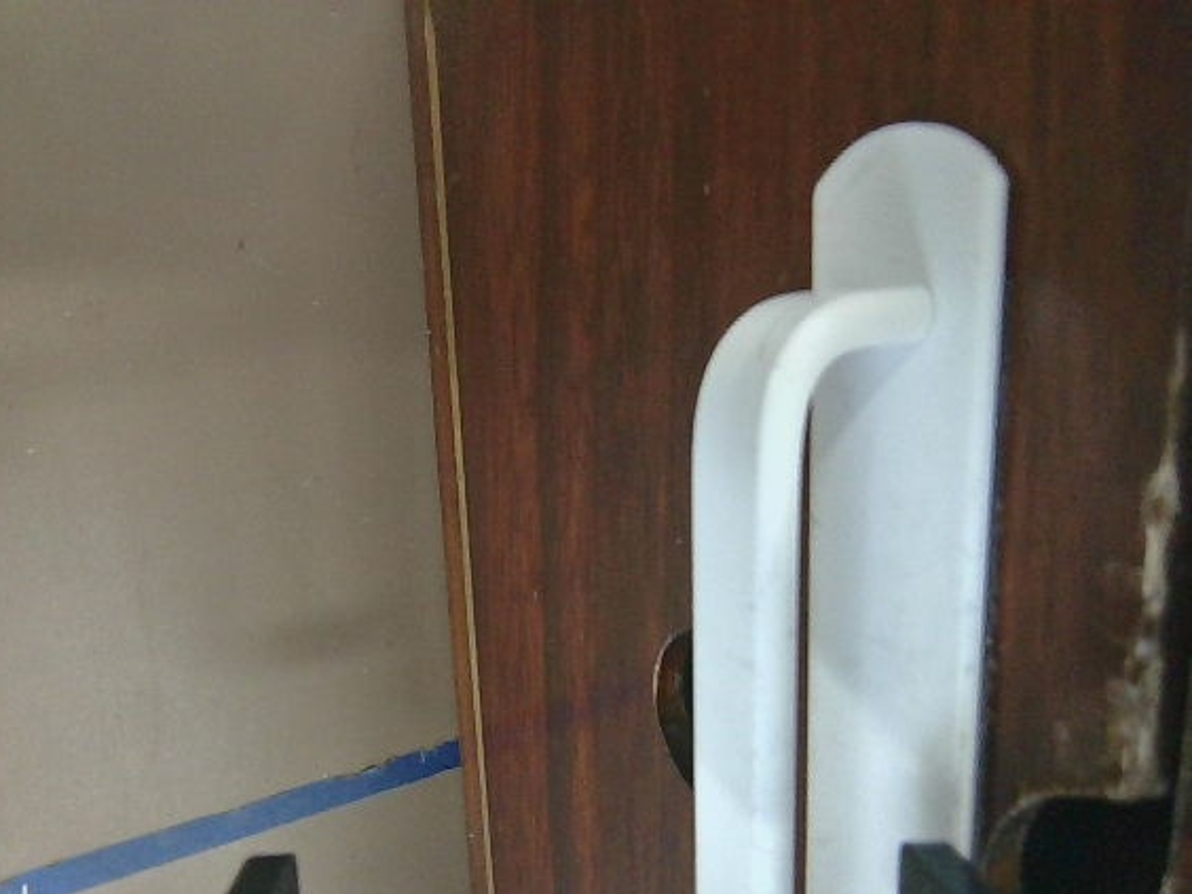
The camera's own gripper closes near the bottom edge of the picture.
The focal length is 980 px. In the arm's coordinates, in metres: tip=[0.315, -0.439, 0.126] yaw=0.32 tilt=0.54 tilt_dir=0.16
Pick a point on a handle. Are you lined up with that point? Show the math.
Handle: pixel (907, 216)
Going straight down, the gripper lands at: (318, 649)
Gap right in the picture: about 0.034 m
Gap up in the picture: about 0.102 m
Picture right, in the arm's axes = (cos(yaw), sin(yaw)) = (cos(0.32), sin(0.32)) = (0.949, 0.315)
Picture up, in the arm's axes = (-sin(yaw), cos(yaw)) = (-0.315, 0.949)
Move = gap right * picture right + gap up * picture up = 0.034 * (0.949, 0.315) + 0.102 * (-0.315, 0.949) = (0.000, 0.108) m
Target = tip + move = (0.315, -0.439) + (0.000, 0.108) = (0.315, -0.331) m
Distance to move = sqrt(0.000^2 + 0.108^2) = 0.108 m
Lined up (within 0.02 m)? 0.108 >= 0.02, so no
